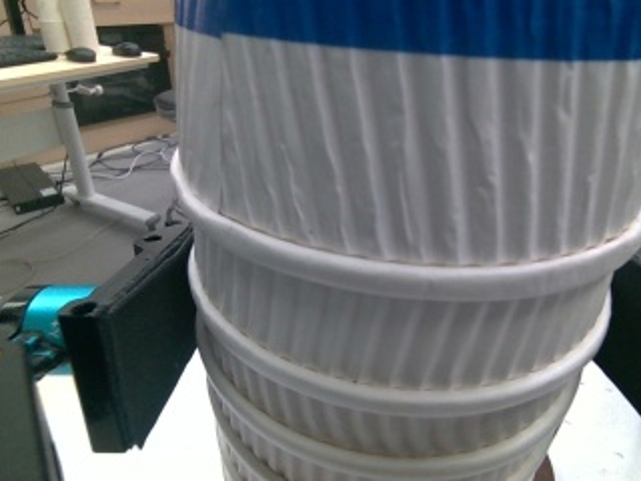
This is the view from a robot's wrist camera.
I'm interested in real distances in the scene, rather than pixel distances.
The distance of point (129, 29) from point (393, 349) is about 8.9 ft.
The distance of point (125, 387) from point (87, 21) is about 5.2 ft.
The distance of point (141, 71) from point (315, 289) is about 9.2 ft.
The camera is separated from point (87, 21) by 4.4 ft.
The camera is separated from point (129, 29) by 7.6 ft.
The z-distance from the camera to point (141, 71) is 8.1 ft.
